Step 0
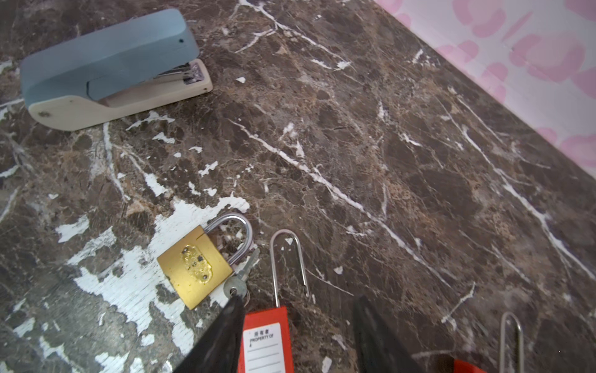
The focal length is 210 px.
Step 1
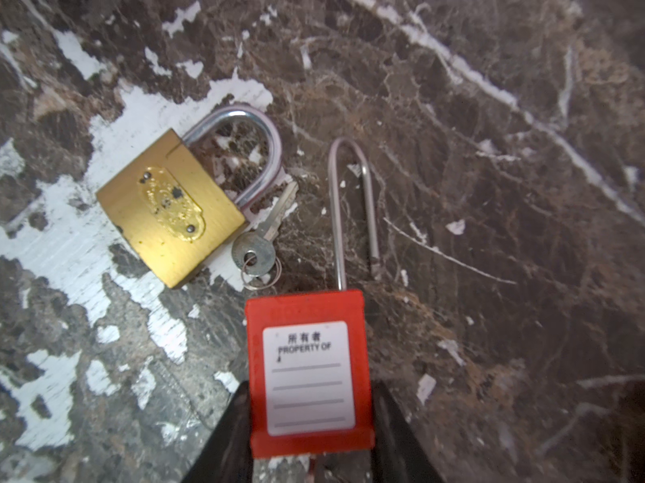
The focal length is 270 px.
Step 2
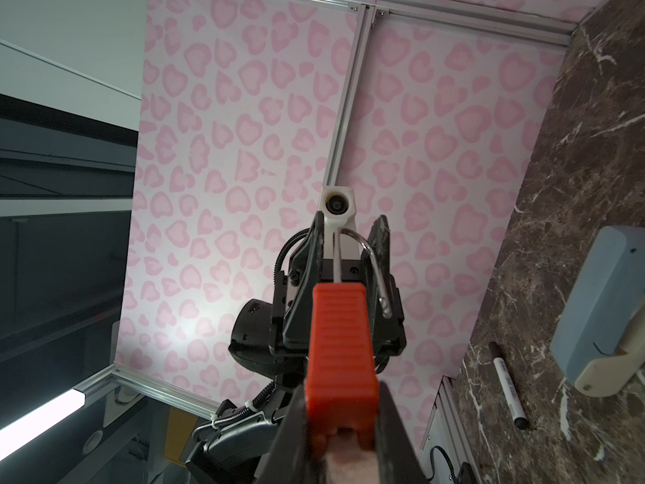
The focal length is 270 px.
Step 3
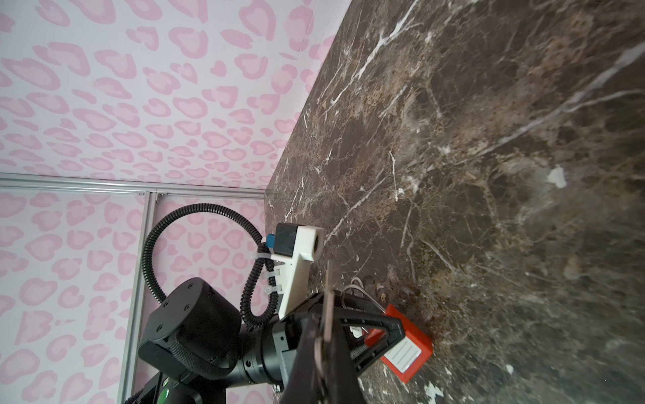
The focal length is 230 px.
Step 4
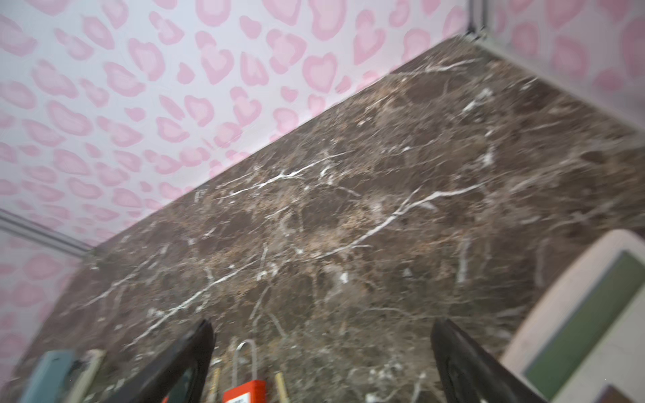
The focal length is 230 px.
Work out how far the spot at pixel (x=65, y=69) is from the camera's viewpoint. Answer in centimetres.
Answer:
Around 41.5 centimetres
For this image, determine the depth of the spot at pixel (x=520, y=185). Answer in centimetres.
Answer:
Around 22.2 centimetres
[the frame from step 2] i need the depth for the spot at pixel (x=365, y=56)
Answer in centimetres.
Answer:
Around 61.6 centimetres
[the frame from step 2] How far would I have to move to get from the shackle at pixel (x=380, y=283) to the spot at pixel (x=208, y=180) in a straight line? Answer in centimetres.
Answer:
Around 70.2 centimetres
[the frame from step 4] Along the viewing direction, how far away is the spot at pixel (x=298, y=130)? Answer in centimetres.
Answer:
Around 48.9 centimetres
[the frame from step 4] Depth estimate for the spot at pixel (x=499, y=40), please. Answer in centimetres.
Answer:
Around 40.3 centimetres
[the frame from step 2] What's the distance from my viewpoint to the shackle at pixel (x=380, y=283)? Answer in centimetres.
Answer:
Around 16.1 centimetres
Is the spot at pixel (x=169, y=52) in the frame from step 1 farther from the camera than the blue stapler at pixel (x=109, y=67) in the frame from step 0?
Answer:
No
